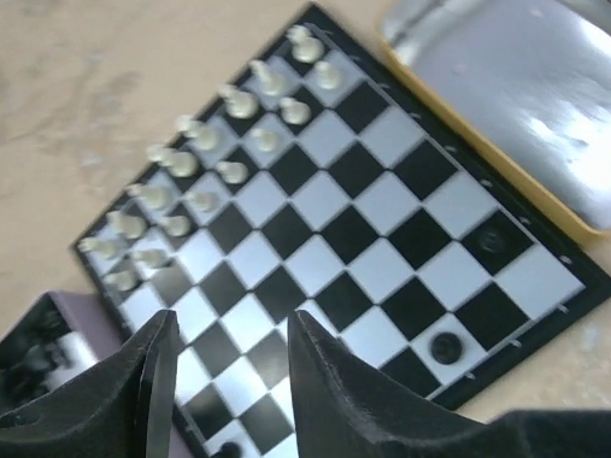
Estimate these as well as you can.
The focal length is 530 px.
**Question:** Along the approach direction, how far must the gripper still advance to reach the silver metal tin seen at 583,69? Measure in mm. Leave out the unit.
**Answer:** 210

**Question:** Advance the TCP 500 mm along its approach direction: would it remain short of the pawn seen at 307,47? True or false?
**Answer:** False

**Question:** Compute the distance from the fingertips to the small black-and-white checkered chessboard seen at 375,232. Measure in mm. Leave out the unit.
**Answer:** 218

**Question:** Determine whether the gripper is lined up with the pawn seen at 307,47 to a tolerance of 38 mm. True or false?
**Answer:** False

